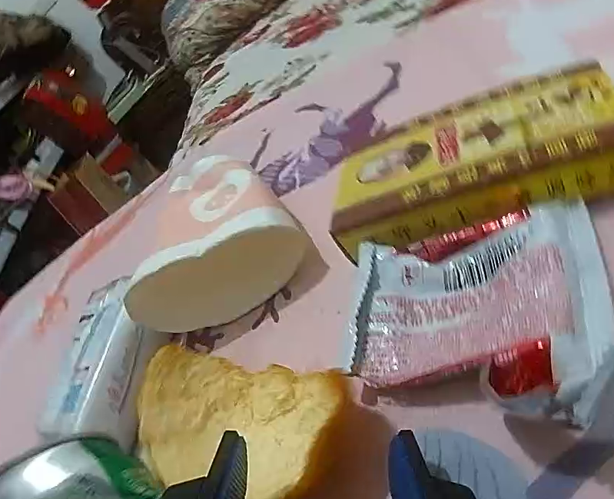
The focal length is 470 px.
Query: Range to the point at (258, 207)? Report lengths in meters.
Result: 0.213 m.
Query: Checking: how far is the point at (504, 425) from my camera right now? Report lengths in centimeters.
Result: 11.7 cm or so.
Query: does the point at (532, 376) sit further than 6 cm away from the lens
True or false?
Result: true
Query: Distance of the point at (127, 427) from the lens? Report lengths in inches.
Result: The camera is 8.0 in from the point at (127, 427).
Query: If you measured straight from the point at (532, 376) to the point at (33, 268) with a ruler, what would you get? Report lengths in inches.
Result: Somewhere around 65.6 in.
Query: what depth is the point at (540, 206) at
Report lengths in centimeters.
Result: Around 14.9 cm.
